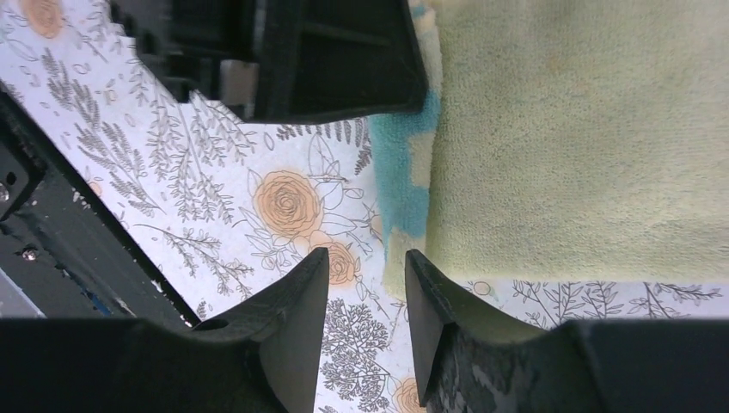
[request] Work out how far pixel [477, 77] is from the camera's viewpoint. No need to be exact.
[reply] Around 148 mm.
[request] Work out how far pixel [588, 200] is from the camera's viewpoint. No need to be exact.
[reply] Around 151 mm.
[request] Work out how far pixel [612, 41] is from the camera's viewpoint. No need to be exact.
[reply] Around 134 mm.
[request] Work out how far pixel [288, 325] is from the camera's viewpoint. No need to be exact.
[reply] Around 76 mm.
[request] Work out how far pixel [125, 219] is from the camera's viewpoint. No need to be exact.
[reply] Around 243 mm.
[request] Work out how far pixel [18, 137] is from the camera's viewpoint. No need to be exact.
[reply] Around 239 mm.
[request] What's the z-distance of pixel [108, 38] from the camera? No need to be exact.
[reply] Around 201 mm.
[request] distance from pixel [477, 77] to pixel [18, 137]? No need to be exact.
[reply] Around 285 mm.
